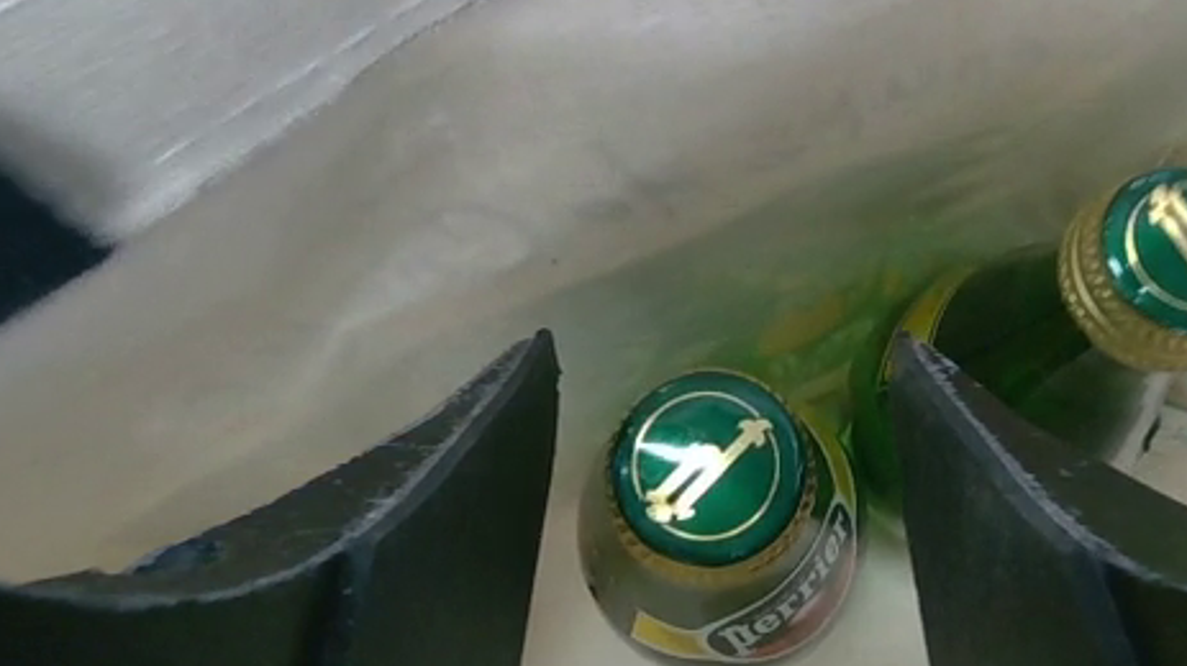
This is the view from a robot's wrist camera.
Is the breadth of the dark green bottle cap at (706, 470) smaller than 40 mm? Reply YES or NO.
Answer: YES
